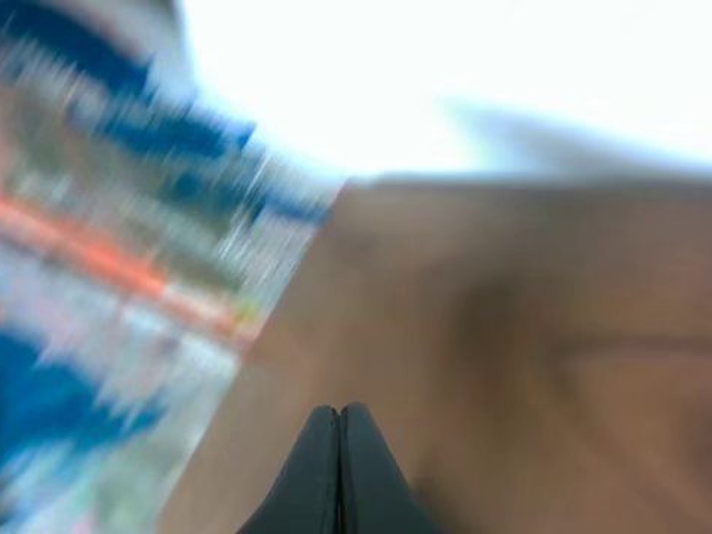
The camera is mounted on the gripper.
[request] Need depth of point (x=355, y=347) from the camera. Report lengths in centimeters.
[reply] 53.6cm
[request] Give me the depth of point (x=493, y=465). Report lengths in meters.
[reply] 0.285m
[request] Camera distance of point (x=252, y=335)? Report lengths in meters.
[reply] 1.007m
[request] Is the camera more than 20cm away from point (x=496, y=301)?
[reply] yes
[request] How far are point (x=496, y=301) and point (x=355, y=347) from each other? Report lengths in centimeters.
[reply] 21.5cm
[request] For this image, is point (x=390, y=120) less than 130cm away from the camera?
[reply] yes
